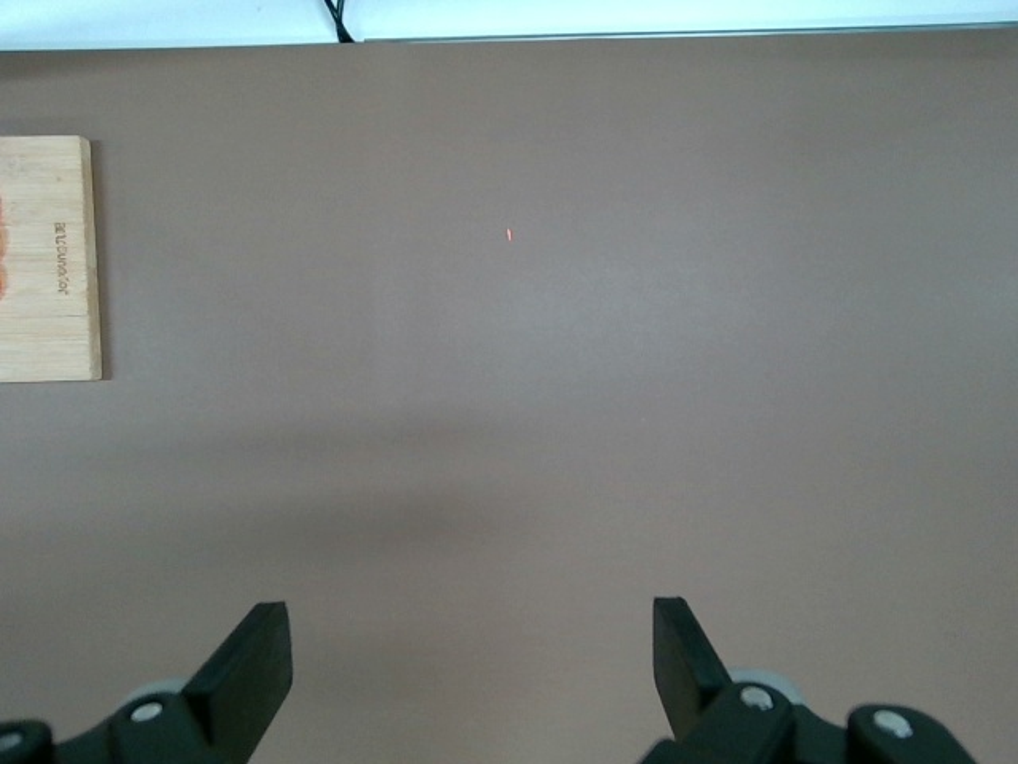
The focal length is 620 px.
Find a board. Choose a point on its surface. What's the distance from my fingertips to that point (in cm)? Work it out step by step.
Where the fingertips would meet: pixel (472, 608), depth ~ 16.4 cm
Board: pixel (51, 343), depth ~ 60.1 cm
Ahead = object depth - fingertip depth = 60.1 - 16.4 = 43.7 cm
Right of the fingertips ~ -44.4 cm
Down from the fingertips ~ -10.1 cm
Distance = sqrt(ahead**2 + right**2 + down**2) = sqrt(43.7**2 + (-44.4)**2 + (-10.1)**2) = 63.1 cm
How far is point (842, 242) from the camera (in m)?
0.62
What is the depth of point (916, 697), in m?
0.64
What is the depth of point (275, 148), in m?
0.61
